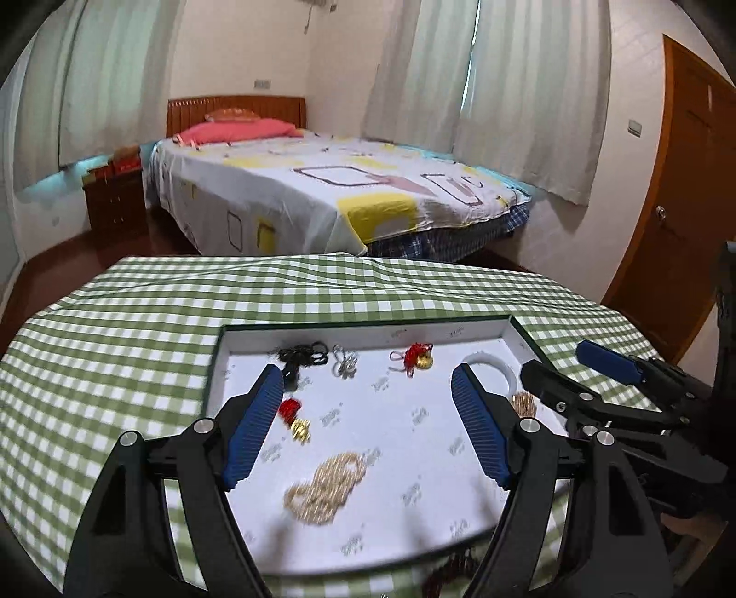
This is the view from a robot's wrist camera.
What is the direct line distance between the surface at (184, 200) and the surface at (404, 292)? about 116.9 cm
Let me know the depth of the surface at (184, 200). about 102.2 cm
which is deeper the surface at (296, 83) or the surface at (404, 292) the surface at (296, 83)
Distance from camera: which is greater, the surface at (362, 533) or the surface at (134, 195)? the surface at (134, 195)
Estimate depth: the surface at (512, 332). about 31.8 cm
